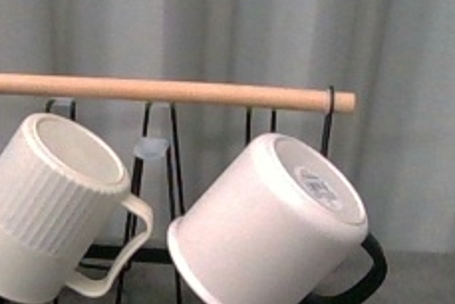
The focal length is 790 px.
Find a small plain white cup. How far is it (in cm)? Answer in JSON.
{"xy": [279, 219], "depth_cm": 43.9}
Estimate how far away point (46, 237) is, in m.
0.476
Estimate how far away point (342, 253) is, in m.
0.452
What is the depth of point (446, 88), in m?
0.620
